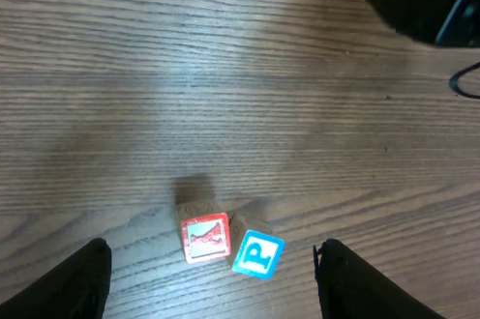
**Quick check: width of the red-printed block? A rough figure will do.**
29 mm

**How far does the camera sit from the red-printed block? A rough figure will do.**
199 mm

